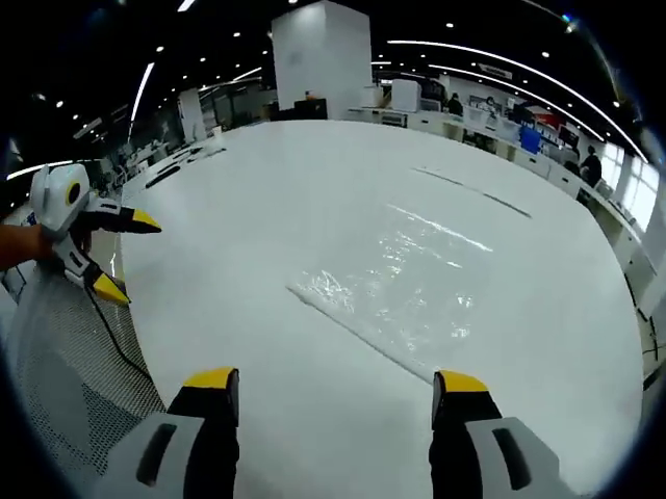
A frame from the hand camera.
Of the spot at column 497, row 125 and the spot at column 244, row 381, which has the smaller depth?
=> the spot at column 244, row 381
Of the spot at column 389, row 344 and the spot at column 181, row 208, which has the smaller depth?
=> the spot at column 389, row 344
Of the spot at column 333, row 344 and the spot at column 242, row 92, which has the smaller depth?
=> the spot at column 333, row 344
What's the distance from my viewpoint to the spot at column 187, row 363?
=> ~15 cm
I'm wondering how far the spot at column 497, row 125 is from the spot at column 242, row 92.
=> ~538 cm
